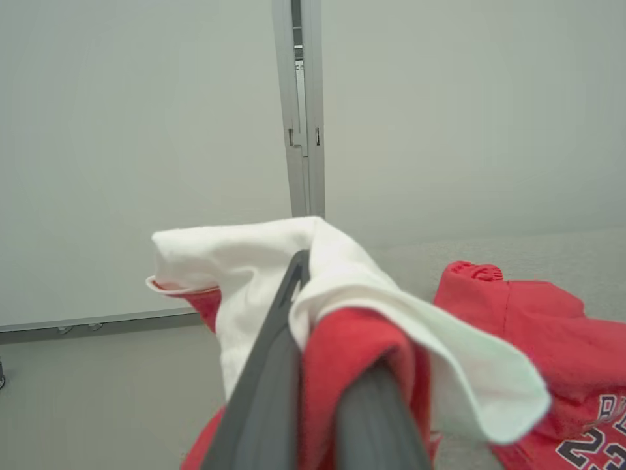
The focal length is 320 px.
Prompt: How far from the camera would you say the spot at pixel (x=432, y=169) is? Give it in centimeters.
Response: 75

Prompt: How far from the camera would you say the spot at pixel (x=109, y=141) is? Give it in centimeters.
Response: 65

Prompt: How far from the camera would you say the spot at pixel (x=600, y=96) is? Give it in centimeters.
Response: 72

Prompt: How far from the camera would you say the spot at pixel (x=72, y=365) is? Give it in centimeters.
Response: 78

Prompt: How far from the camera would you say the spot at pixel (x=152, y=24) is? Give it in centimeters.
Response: 58

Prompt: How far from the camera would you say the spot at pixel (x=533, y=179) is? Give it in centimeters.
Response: 79

